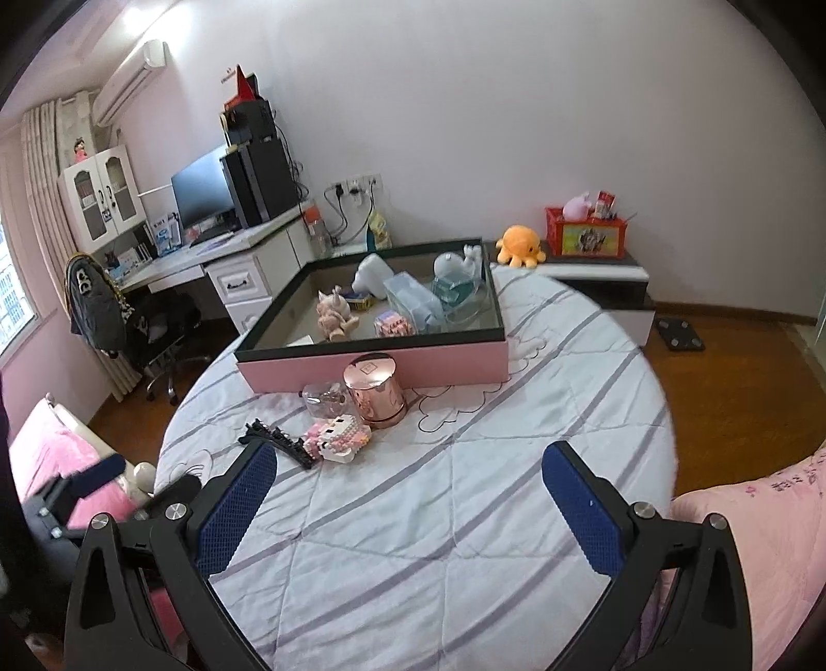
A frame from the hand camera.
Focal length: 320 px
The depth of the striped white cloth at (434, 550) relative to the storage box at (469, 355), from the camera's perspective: closer.
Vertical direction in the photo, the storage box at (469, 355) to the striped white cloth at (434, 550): down.
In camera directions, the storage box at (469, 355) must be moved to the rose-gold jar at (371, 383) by 81 millimetres to the left, 22 millimetres down and 22 millimetres back.
